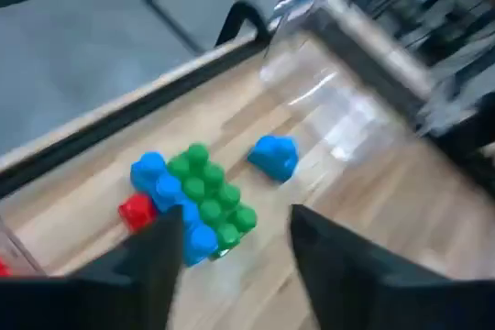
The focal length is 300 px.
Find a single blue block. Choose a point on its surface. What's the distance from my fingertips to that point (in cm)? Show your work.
Where the fingertips would meet: pixel (240, 219), depth ≈ 11.0 cm
Single blue block: pixel (273, 157), depth ≈ 39.4 cm
Forward = object depth − fingertip depth = 39.4 − 11.0 = 28.4 cm
Right of the fingertips ≈ 7.0 cm
Down from the fingertips ≈ -3.3 cm
Total distance = √(forward² + right² + down²) = √(28.4² + 7.0² + (-3.3)²) = 29.4 cm
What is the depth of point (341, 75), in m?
0.57
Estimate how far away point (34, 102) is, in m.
1.28
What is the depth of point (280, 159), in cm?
39.2
